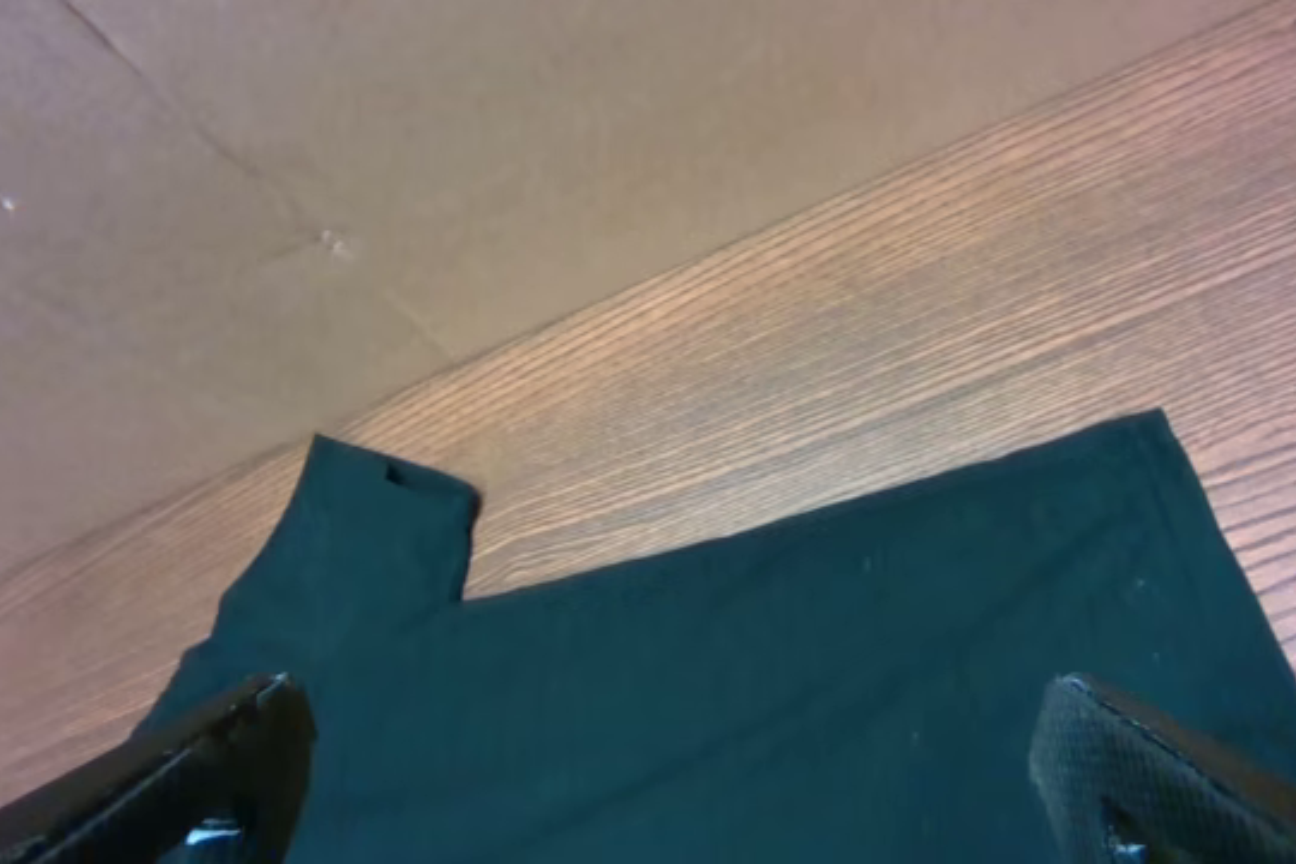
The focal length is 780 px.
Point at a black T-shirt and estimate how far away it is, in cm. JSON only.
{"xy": [752, 697], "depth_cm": 36.5}
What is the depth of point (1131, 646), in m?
0.32
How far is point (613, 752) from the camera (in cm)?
37.4
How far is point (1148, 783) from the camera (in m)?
0.07
